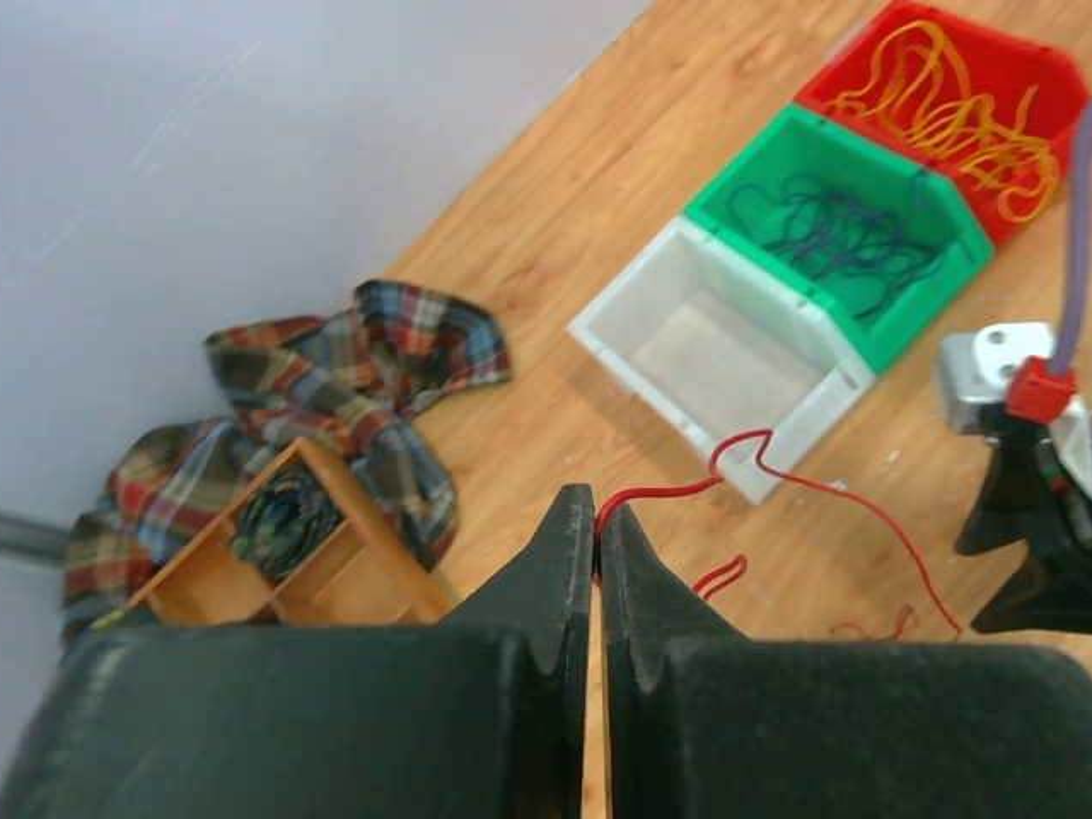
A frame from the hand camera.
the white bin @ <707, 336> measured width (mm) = 121
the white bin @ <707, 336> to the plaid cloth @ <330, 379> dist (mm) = 332
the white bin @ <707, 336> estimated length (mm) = 184
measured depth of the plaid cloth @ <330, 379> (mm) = 651
